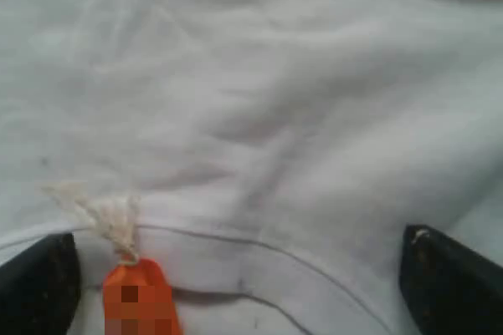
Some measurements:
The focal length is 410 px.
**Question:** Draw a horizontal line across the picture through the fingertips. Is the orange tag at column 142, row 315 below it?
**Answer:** yes

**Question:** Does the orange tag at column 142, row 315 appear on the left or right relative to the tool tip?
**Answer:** left

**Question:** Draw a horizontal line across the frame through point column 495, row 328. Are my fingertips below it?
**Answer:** no

